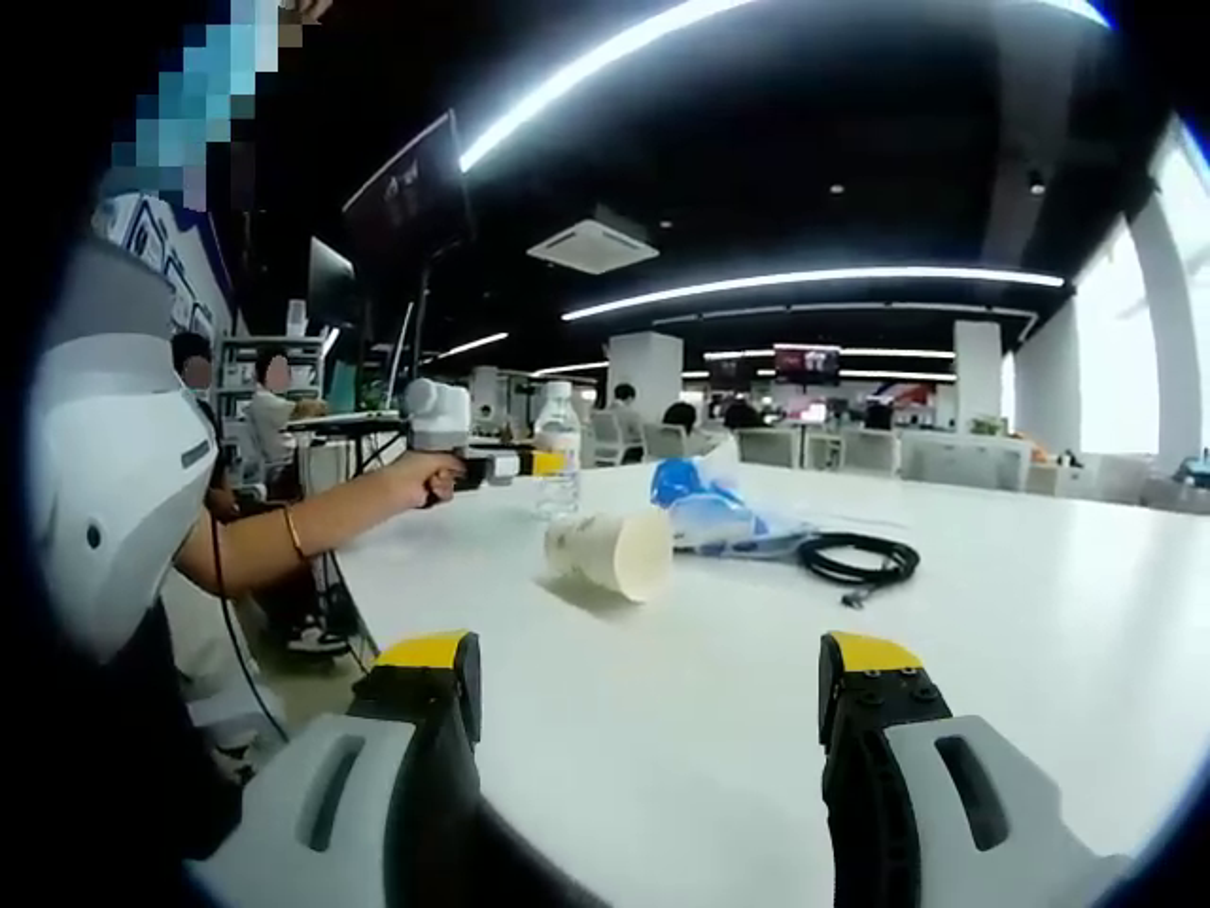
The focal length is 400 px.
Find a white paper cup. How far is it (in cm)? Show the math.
Location: (619, 553)
Edge pixels: (605, 515), (614, 590)
Size in the image = sqrt((614 - 605)**2 + (590 - 515)**2) = 76 px
Actual size ~ 5.6 cm
Distance = focal length * actual size / size in the image = 400 * 5.6 / 76 = 29.5 cm
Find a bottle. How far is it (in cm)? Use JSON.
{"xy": [556, 430], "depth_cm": 50.9}
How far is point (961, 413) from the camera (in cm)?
378.2
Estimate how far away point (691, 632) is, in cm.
25.1
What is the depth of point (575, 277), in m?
4.556
